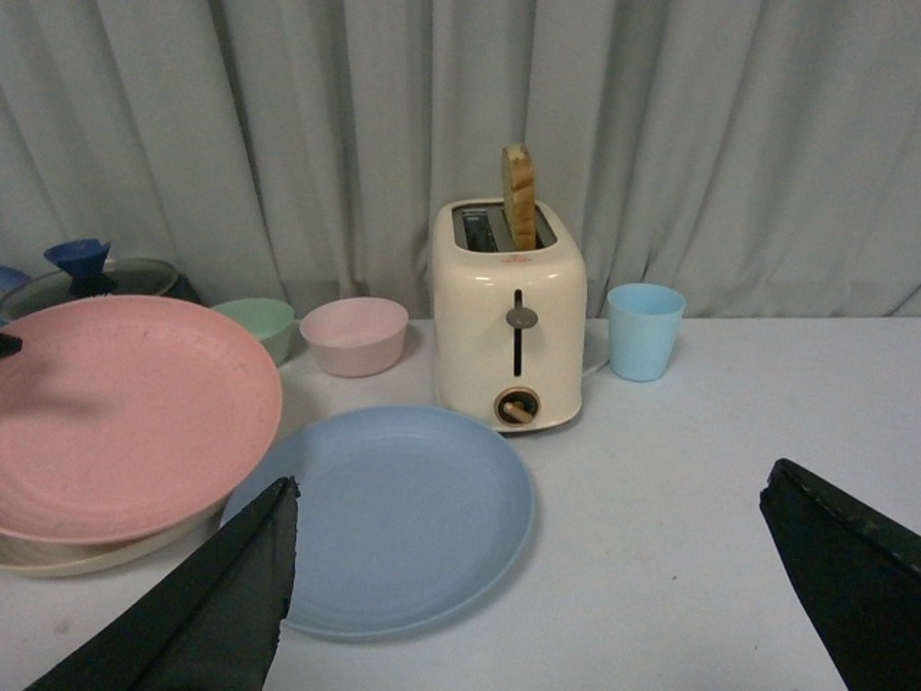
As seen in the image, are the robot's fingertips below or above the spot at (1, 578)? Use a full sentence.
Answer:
The robot's fingertips appear above the spot at (1, 578) in the image.
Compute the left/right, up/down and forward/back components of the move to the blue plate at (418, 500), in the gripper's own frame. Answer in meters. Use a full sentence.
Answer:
Shift 0.044 meters to the left, 0.254 meters down and 0.254 meters forward.
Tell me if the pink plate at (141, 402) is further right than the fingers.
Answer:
Nope
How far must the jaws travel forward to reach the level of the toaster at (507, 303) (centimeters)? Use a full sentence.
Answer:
Counting only the direction the gripper points, the toaster at (507, 303) is ahead of the jaw tips by 33.1 centimeters.
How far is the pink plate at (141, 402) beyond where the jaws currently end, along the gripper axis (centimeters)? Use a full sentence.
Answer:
Measured along the approach axis, the fingertips are short of the pink plate at (141, 402) by 29.6 centimeters.
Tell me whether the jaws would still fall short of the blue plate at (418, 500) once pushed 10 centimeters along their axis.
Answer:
Yep
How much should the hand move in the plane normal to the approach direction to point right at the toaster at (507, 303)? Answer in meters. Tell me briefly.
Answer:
Shift 0.026 meters to the right and 0.121 meters down.
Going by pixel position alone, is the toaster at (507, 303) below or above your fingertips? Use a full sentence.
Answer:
In the picture, the toaster at (507, 303) is above the fingertips.
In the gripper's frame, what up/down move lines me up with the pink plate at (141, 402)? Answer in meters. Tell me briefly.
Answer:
It's 0.192 meters down.
